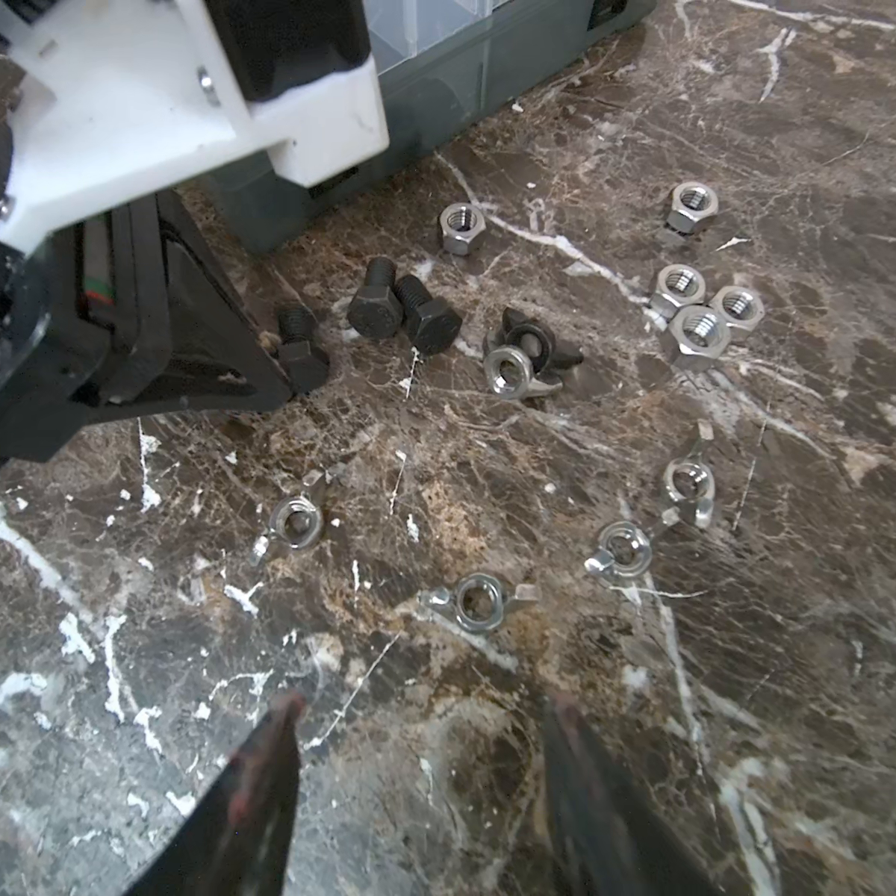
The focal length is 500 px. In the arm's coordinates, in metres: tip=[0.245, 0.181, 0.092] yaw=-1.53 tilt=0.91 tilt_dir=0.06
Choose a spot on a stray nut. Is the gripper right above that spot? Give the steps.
Stray nut: at (697, 337)
Spot straight below the gripper: (426, 718)
Offset right in the image ≈ 0.119 m
Offset up in the image ≈ 0.141 m
Image right, in the arm's axes = (cos(yaw), sin(yaw)) = (cos(-1.53), sin(-1.53)) = (0.041, -0.999)
Image up, in the arm's axes = (-sin(yaw), cos(yaw)) = (0.999, 0.041)
Move = offset right · image right + offset up · image up = 0.119 · (0.041, -0.999) + 0.141 · (0.999, 0.041) = (0.146, -0.113) m
Goal = tip + move = (0.245, 0.181) + (0.146, -0.113) = (0.391, 0.068) m
Distance to move = √(0.146² + (-0.113)²) = 0.185 m
Lined up (within 0.02 m)? 0.185 ≥ 0.02, so no
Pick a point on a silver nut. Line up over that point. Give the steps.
Silver nut: at (462, 222)
Spot straight below the gripper: (426, 718)
Offset right in the image ≈ 0.017 m
Offset up in the image ≈ 0.205 m
Image right, in the arm's axes = (cos(yaw), sin(yaw)) = (cos(-1.53), sin(-1.53)) = (0.041, -0.999)
Image up, in the arm's axes = (-sin(yaw), cos(yaw)) = (0.999, 0.041)
Move = offset right · image right + offset up · image up = 0.017 · (0.041, -0.999) + 0.205 · (0.999, 0.041) = (0.205, -0.009) m
Goal = tip + move = (0.245, 0.181) + (0.205, -0.009) = (0.450, 0.172) m
Distance to move = √(0.205² + (-0.009)²) = 0.205 m
Lined up before moving (within 0.02 m)? 0.205 ≥ 0.02, so no
